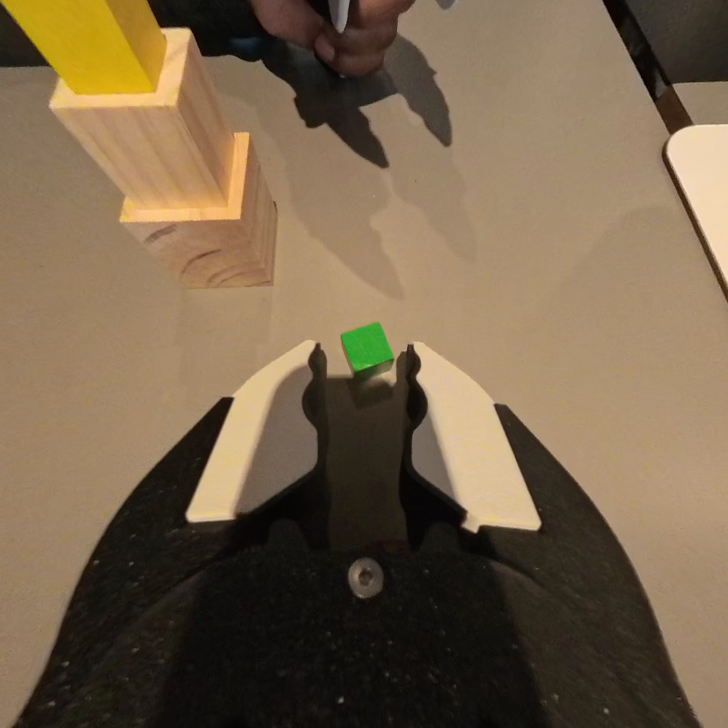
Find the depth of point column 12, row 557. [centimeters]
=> 13.2
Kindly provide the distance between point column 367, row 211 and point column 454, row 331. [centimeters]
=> 9.5
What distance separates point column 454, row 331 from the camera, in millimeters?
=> 167
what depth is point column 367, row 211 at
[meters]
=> 0.192
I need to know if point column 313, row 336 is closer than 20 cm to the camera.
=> Yep.
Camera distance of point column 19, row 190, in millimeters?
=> 196
